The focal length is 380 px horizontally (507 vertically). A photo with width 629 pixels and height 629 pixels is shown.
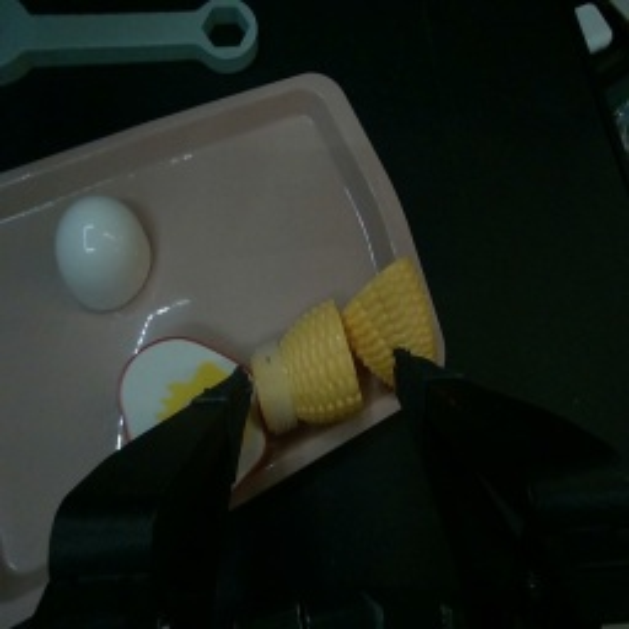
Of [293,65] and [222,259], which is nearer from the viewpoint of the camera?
[222,259]

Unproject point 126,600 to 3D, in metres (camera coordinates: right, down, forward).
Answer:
(-0.032, 0.038, 0.067)

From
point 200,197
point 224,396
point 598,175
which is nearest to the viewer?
point 224,396

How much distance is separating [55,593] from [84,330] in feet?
0.413

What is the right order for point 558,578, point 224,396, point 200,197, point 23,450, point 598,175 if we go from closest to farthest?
1. point 558,578
2. point 224,396
3. point 23,450
4. point 200,197
5. point 598,175

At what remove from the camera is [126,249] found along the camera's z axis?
0.172 m

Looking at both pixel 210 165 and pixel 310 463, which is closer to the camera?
pixel 310 463

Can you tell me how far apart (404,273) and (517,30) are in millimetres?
203

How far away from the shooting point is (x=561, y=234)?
0.223m

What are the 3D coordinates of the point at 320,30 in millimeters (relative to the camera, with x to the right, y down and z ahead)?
(8, -139, 245)

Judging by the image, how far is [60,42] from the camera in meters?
0.209

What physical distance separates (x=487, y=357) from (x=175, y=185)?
0.177 metres

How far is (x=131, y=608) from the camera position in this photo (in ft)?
0.218

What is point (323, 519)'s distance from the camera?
16.7 centimetres

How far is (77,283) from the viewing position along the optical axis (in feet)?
0.546

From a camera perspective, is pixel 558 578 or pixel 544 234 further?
pixel 544 234

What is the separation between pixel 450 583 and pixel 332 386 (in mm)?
86

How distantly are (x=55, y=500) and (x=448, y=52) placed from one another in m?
0.290

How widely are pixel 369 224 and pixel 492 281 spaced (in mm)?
72

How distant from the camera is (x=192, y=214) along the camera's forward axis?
0.650 ft

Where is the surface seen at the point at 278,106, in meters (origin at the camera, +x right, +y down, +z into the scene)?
(-0.017, -0.090, 0.218)

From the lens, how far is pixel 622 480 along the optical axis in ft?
0.234

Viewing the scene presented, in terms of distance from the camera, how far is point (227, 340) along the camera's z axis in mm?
183
